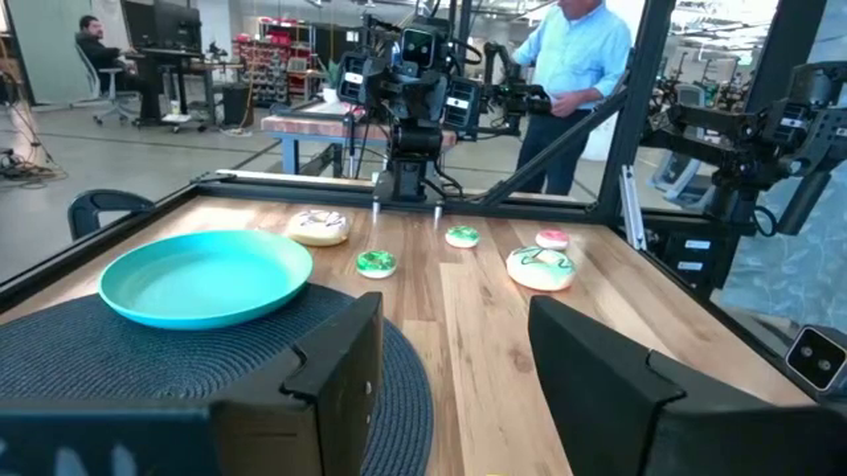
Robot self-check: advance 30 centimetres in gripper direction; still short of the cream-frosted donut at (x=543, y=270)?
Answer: Yes.
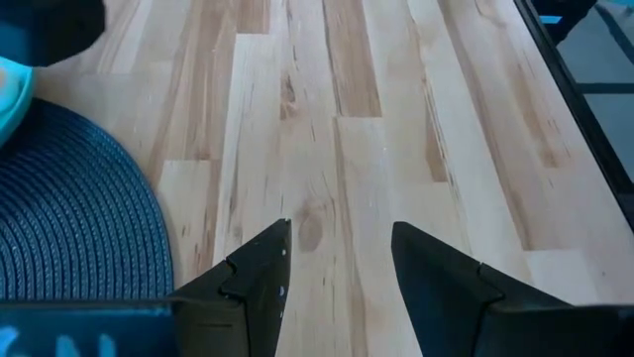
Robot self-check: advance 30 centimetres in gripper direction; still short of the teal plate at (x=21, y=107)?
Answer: No.
